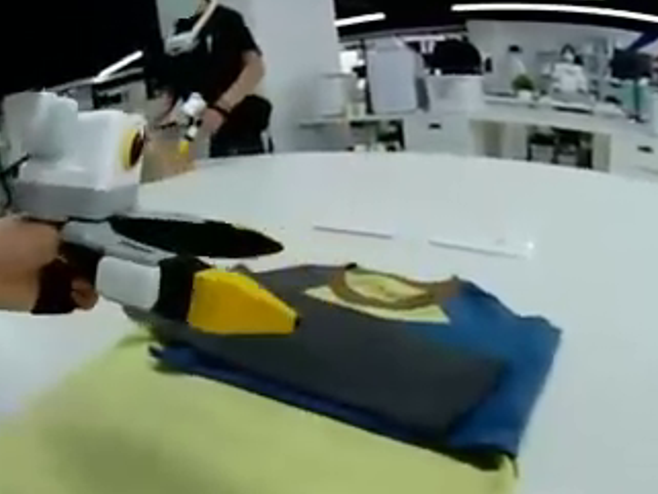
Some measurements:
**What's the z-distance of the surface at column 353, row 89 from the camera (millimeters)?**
About 2705 mm

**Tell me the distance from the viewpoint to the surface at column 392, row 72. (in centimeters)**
About 241.4 cm

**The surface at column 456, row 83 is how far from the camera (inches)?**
About 90.9 in

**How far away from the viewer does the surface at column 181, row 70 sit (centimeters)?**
About 152.1 cm

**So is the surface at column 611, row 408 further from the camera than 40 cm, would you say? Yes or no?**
No

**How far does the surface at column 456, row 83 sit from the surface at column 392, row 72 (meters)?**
About 0.371 m

